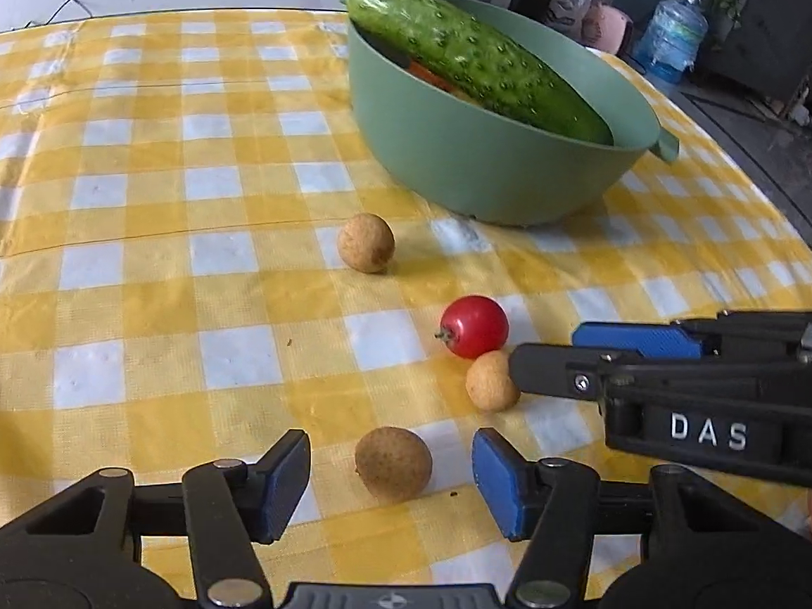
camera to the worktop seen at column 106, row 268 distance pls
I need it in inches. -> 8.4 inches
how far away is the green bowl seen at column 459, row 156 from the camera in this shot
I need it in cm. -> 24.0 centimetres
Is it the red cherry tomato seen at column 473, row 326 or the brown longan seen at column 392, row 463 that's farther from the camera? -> The red cherry tomato
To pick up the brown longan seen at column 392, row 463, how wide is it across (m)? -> 0.026 metres
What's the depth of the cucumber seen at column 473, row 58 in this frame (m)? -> 0.227 metres
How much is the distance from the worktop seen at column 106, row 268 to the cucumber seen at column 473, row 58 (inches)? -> 7.8 inches
